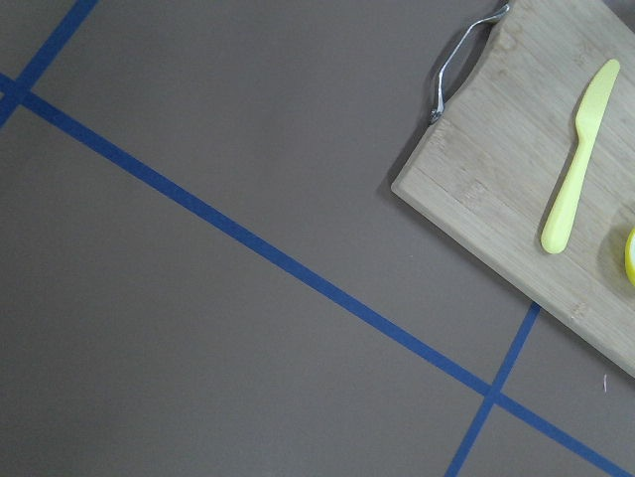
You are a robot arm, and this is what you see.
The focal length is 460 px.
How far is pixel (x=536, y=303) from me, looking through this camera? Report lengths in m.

0.378 meters.

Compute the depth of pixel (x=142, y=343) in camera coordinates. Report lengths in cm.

29.9 centimeters.

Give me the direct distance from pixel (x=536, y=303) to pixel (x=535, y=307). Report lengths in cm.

0.3 centimeters.

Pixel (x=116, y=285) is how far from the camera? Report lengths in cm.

29.6 centimeters.

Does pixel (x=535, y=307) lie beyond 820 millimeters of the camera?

No.

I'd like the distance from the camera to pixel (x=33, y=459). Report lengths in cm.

28.3 centimeters.

